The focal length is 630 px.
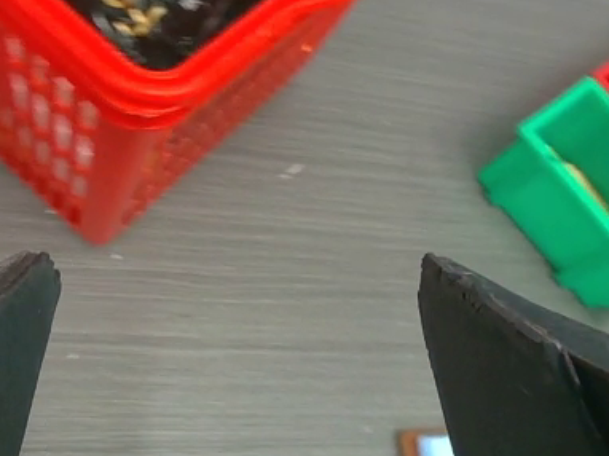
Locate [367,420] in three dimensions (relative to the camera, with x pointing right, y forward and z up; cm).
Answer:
(4.2, 44.2, -13.1)

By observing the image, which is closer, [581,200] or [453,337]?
[453,337]

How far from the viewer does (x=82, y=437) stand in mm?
371

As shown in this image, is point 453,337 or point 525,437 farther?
point 453,337

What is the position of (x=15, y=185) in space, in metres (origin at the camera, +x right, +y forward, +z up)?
(-0.200, 0.415, 0.029)

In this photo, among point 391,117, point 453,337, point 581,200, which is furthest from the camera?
point 391,117

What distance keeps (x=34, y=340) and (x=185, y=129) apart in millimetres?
200

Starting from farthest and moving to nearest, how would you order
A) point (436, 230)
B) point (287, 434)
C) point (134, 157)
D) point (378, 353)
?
point (436, 230) > point (378, 353) > point (287, 434) > point (134, 157)

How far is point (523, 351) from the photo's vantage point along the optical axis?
9.9 centimetres

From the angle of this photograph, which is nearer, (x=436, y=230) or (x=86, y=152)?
(x=86, y=152)

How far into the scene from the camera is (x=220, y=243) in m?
0.46

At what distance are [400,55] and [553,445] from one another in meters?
0.55

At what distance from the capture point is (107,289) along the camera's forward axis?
41.1cm

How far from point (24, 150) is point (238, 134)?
0.609 ft

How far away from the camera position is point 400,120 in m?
0.57

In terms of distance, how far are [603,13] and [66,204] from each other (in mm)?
673

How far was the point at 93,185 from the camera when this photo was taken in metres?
0.32

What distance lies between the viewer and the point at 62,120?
29.1 centimetres

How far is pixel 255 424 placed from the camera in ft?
1.35

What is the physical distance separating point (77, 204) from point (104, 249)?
0.208ft

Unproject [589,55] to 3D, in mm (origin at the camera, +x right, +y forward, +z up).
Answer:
(314, 709, 192)

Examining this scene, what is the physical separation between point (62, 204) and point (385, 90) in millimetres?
318

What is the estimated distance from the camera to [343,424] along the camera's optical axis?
0.43 meters
